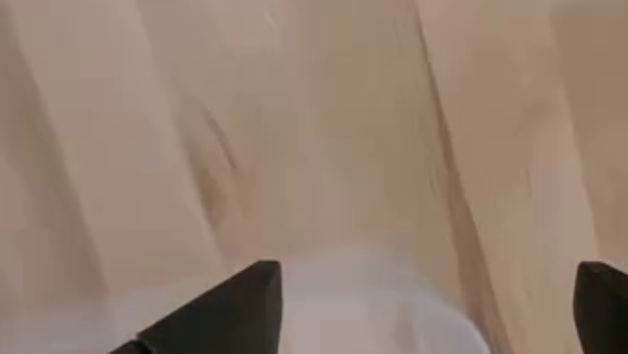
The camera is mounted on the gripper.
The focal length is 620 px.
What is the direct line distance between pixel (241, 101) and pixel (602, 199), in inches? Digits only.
5.3
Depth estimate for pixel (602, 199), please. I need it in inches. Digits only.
8.5
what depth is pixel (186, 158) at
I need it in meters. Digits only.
0.219
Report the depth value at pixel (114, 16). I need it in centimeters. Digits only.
21.2
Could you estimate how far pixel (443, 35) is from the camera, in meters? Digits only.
0.210
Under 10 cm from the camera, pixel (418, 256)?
no
